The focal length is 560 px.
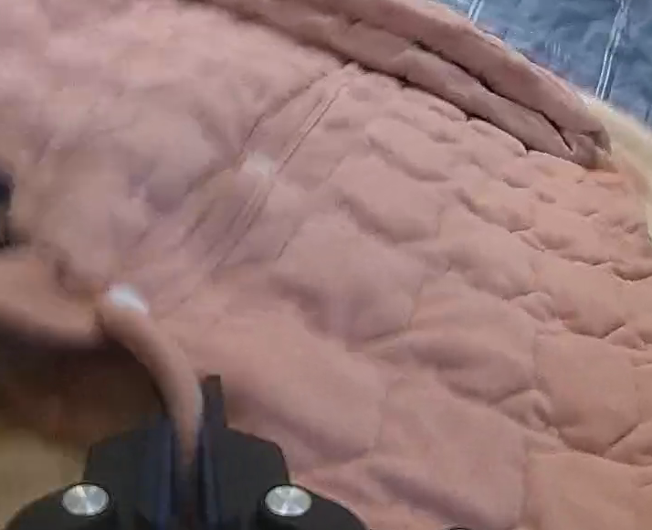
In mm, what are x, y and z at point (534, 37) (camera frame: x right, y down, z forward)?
(456, -451, 1046)

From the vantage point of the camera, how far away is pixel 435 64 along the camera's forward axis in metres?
0.393

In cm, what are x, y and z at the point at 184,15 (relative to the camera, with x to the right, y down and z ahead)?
(-9.5, -18.2, 37.1)

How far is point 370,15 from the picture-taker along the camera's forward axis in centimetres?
41.3

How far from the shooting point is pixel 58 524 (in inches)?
2.61

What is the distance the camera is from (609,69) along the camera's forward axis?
1030mm

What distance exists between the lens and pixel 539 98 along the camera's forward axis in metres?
0.412

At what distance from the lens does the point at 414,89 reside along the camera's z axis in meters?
0.389

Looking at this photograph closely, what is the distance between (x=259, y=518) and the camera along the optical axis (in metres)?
0.079

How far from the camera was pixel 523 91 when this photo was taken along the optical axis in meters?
0.412

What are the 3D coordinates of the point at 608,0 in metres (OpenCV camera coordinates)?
(0.663, -0.555, 1.035)

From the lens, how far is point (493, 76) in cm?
41.1
